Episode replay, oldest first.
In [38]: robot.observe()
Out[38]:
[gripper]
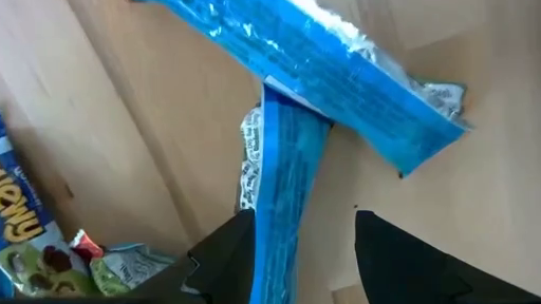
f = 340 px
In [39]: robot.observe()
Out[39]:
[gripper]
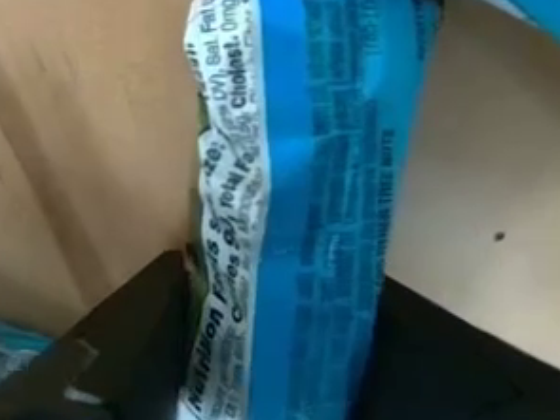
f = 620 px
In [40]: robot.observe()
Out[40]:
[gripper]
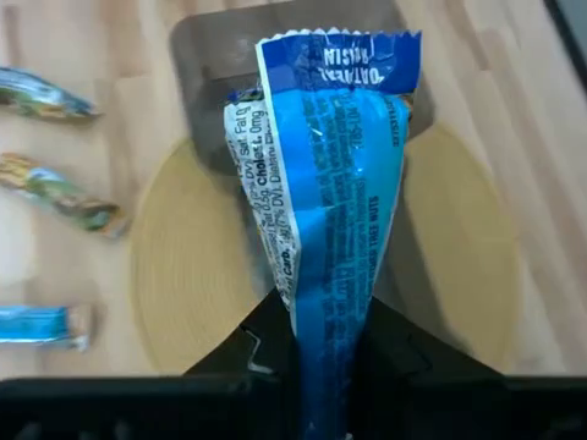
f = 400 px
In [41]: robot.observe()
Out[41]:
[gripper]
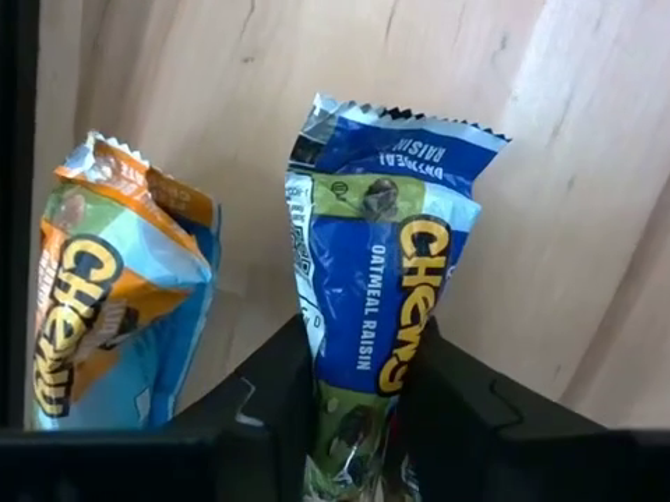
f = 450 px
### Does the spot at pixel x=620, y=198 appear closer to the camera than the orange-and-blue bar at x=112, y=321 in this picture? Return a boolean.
false

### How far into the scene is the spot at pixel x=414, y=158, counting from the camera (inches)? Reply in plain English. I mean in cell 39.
Depth: 3.9 inches.

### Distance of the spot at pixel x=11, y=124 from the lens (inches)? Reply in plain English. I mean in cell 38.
That's 5.3 inches.

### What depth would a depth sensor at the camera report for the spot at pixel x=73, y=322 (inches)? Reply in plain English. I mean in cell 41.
About 2.7 inches from the camera.

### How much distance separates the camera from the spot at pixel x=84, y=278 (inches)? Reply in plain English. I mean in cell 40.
The camera is 13.4 inches from the spot at pixel x=84, y=278.

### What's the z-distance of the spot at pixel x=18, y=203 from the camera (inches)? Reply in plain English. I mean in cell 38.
About 5.0 inches.

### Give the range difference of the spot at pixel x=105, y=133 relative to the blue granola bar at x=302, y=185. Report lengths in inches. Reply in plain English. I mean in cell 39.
0.9 inches farther.

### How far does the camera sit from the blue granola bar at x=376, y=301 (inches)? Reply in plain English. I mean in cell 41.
About 3.0 inches from the camera.

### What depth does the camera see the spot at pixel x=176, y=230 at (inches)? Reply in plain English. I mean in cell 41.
Looks like 2.8 inches.

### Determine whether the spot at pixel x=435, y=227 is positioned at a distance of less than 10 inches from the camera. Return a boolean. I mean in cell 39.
true

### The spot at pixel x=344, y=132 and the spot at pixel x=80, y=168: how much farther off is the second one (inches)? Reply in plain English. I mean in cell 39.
Close to 1.0 inches.

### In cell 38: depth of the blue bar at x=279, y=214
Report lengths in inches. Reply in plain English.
4.7 inches from the camera.

